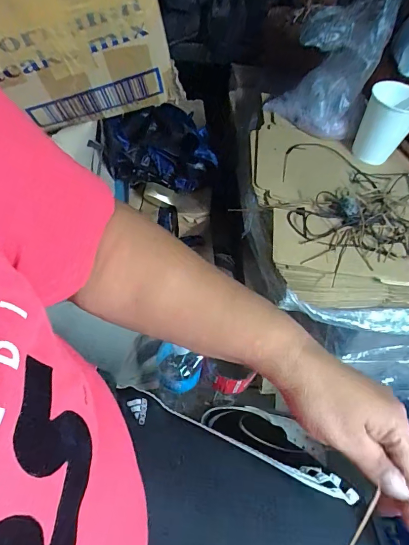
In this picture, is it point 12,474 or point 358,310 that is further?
point 358,310

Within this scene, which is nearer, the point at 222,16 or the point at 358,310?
the point at 358,310

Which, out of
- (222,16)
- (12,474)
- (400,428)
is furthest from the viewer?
(222,16)

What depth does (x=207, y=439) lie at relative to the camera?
1.194 feet

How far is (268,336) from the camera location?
0.27 metres

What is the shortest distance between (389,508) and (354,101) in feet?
1.51

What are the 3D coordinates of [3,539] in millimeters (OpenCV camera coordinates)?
(-70, 93, 130)

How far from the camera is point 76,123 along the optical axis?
0.48 m

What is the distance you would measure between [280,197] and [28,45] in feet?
1.02

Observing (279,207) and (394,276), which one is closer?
(394,276)

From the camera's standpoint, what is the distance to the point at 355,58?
49.5 cm

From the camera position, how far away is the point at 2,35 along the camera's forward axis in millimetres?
355

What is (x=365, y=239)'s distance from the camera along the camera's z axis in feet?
1.44

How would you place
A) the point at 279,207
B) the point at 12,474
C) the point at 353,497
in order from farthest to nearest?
the point at 279,207 → the point at 353,497 → the point at 12,474

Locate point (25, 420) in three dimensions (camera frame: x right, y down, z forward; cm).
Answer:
(-7.2, 5.9, 15.1)

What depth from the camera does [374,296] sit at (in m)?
0.43

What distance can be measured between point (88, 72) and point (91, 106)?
0.179 feet

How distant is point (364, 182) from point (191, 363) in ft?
1.22

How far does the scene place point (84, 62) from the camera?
39.8cm

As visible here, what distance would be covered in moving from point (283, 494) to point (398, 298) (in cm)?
24.6

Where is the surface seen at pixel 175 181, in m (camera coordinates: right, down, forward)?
(-0.047, -0.145, 0.602)

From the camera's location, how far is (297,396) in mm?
258

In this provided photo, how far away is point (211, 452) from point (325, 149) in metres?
0.42
